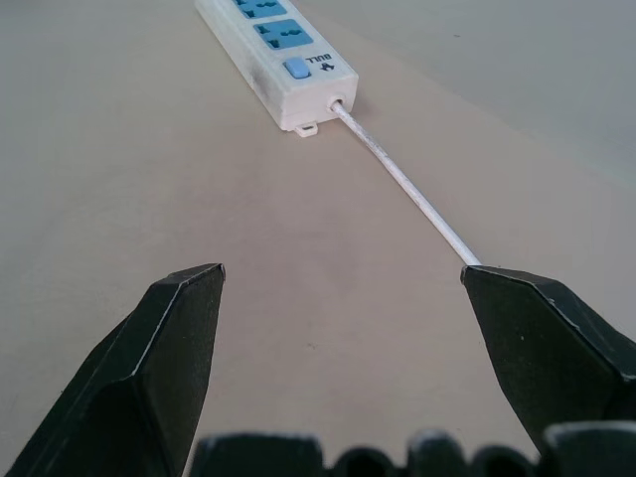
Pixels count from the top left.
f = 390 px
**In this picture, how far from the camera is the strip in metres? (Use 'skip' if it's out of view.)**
About 0.278 m

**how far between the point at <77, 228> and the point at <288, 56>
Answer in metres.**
About 0.174 m

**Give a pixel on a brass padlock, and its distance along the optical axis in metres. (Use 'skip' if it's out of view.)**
skip

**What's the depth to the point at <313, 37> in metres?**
About 0.283 m

